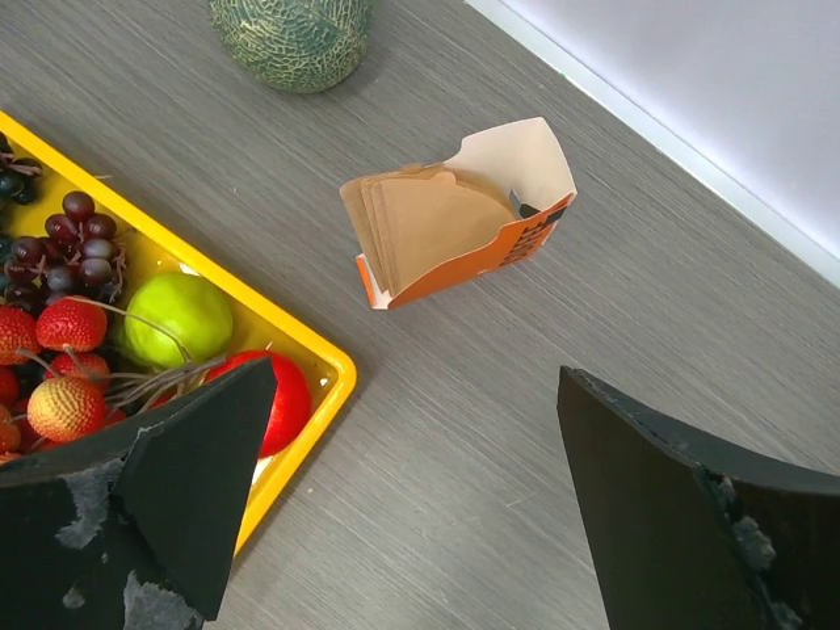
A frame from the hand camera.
What forward advance puts the fingertips level with the orange pack, in mm? Digits only.

206

Side of the yellow tray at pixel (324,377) with respect to the end effector: left or right?

left

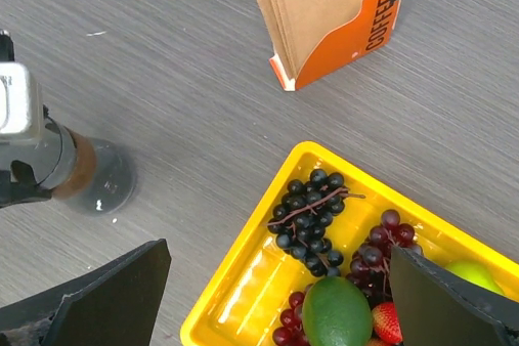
What forward advance puts the fingertips level with the orange pack, in mm? Digits only.

355

Side of the yellow tray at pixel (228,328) with respect to the end effector: left or right?

left

